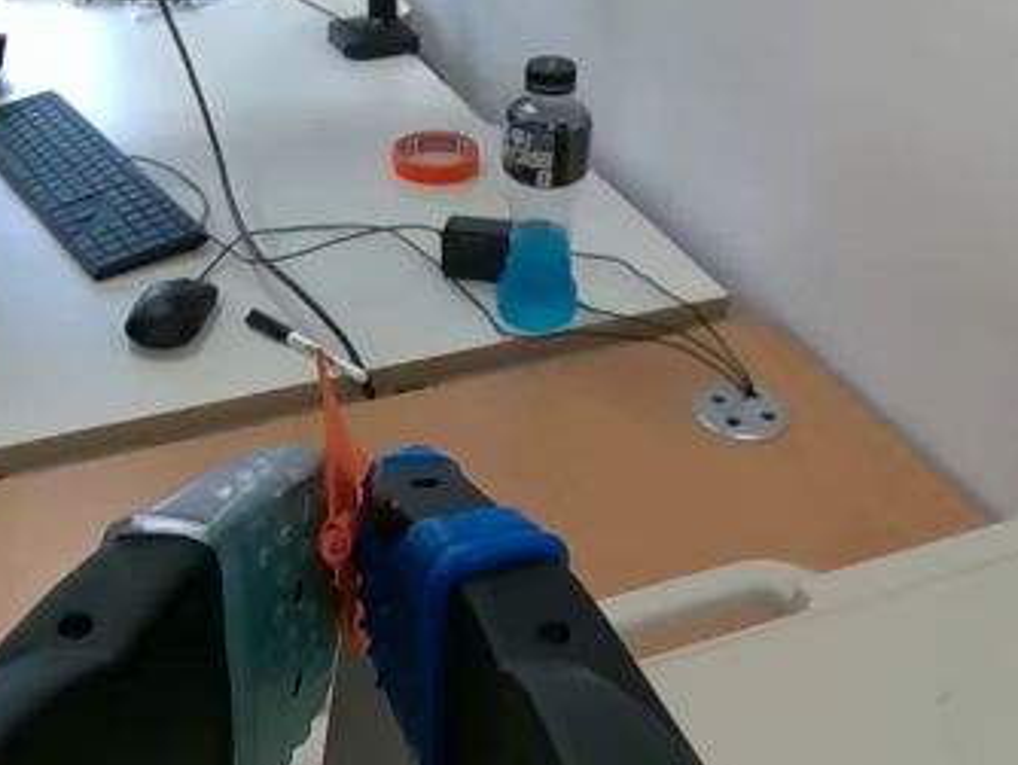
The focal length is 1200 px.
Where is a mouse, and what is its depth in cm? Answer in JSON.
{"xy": [175, 312], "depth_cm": 98.1}
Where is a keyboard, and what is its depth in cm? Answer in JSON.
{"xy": [71, 175], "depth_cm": 118.6}
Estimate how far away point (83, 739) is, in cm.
8.2
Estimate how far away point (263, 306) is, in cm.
102.4
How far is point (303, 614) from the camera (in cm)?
12.3
